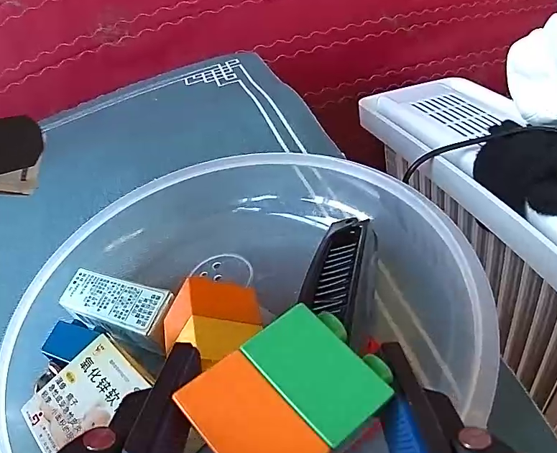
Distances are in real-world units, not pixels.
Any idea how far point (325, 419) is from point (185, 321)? approximately 91 millimetres
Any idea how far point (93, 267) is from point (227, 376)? approximately 172 millimetres
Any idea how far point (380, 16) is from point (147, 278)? approximately 643 millimetres
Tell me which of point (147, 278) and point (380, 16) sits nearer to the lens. point (147, 278)
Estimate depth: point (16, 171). approximately 132 millimetres
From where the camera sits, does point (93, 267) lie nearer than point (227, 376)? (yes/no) no
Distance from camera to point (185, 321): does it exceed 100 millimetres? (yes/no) yes
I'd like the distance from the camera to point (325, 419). approximately 86 millimetres
